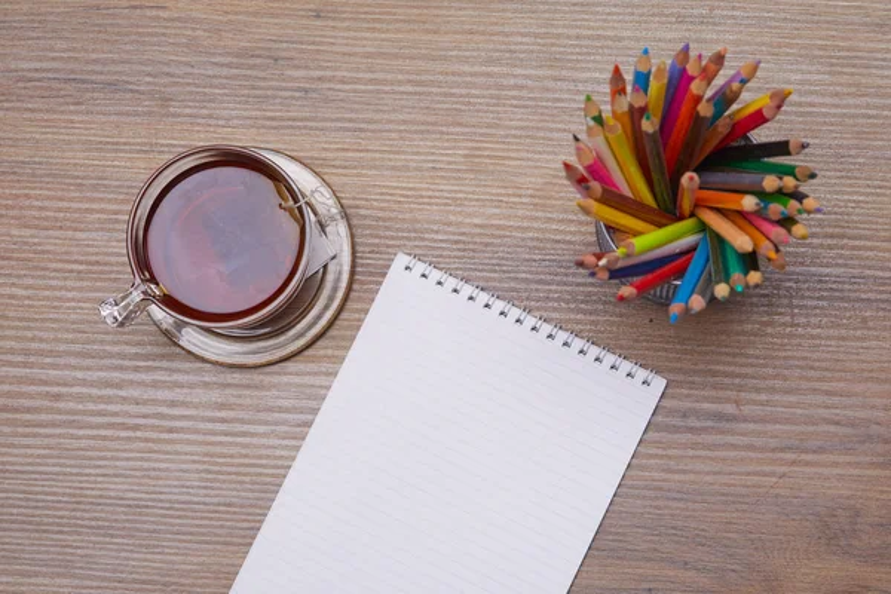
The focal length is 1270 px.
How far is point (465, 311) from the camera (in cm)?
64.4
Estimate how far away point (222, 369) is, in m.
0.65
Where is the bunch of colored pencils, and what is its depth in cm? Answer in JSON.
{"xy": [688, 181], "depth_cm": 53.1}
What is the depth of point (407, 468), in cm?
64.1
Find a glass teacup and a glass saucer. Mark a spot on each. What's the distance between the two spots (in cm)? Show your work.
Glass teacup: at (216, 241), depth ≈ 62.7 cm
Glass saucer: at (303, 305), depth ≈ 64.1 cm
Offset in the image plane ≈ 5.2 cm
Depth offset = 64.1 - 62.7 = 1.4 cm
Straight-line distance = sqrt(offset in the image plane^2 + depth offset^2) = sqrt(5.2^2 + 1.4^2) = 5.4 cm
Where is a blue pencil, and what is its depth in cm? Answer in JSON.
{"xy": [636, 268], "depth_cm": 56.4}
